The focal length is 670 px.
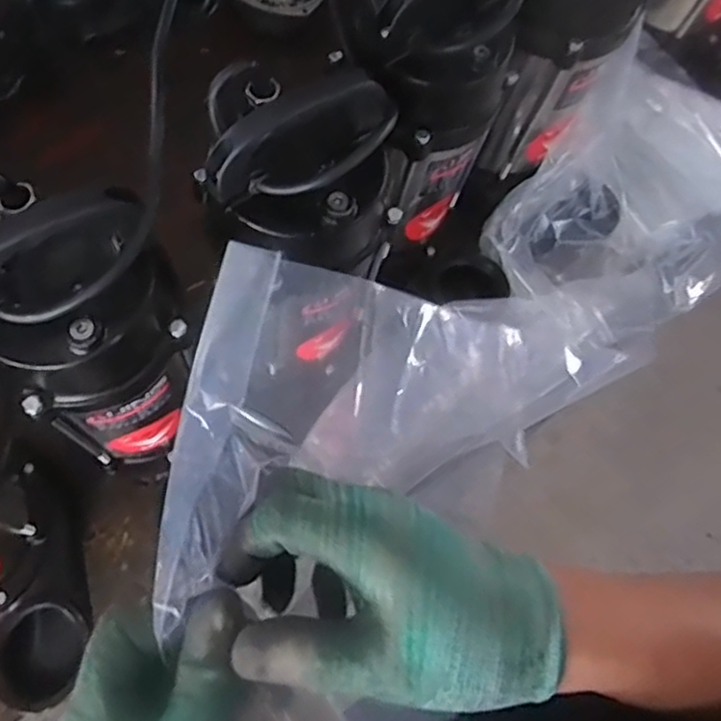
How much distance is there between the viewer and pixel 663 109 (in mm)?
729

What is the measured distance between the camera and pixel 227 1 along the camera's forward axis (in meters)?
0.786

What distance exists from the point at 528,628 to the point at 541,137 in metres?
0.471

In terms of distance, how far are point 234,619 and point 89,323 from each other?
161 millimetres

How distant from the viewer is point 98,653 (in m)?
0.293

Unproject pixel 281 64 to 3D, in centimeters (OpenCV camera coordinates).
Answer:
(-10.3, -38.4, 81.2)

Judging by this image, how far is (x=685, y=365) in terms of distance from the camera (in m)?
1.639

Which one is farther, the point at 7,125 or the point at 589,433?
the point at 589,433

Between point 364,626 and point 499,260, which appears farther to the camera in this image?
point 499,260

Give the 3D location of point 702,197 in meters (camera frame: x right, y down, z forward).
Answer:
(0.362, -0.179, 0.745)

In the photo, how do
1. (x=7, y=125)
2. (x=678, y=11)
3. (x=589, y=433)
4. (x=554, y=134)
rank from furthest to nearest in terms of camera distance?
1. (x=589, y=433)
2. (x=678, y=11)
3. (x=7, y=125)
4. (x=554, y=134)

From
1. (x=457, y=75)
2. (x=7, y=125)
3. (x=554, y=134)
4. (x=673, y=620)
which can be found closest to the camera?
(x=673, y=620)

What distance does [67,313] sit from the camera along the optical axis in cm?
33.5

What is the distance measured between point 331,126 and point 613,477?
1.321 m

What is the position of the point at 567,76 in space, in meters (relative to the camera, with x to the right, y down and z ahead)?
(0.170, -0.236, 0.548)

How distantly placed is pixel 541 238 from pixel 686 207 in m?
0.184

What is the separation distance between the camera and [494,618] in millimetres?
308

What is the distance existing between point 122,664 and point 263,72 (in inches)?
28.79

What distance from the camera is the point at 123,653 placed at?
11.69 inches

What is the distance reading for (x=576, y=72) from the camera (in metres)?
0.551

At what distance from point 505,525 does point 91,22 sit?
114.7cm

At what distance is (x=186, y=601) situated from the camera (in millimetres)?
305

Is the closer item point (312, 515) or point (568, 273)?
point (312, 515)
